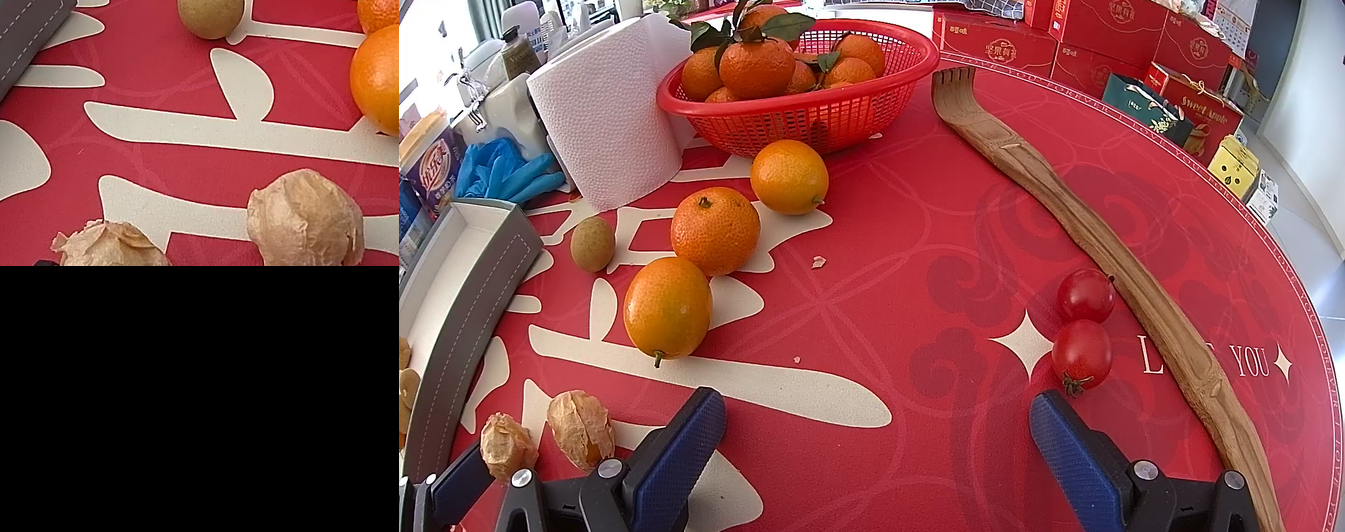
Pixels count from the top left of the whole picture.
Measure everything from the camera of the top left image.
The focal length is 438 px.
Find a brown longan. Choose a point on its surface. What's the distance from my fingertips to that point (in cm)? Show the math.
Where the fingertips would meet: pixel (253, 254), depth: about 13.1 cm
Brown longan: pixel (211, 5), depth: about 15.3 cm
Forward = object depth - fingertip depth = 15.3 - 13.1 = 2.2 cm
Right of the fingertips: about -1.5 cm
Down from the fingertips: about -8.4 cm
Total distance = sqrt(forward^2 + right^2 + down^2) = sqrt(2.2^2 + (-1.5)^2 + (-8.4)^2) = 8.8 cm
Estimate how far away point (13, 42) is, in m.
0.145
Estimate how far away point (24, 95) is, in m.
0.153
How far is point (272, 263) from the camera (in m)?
0.106
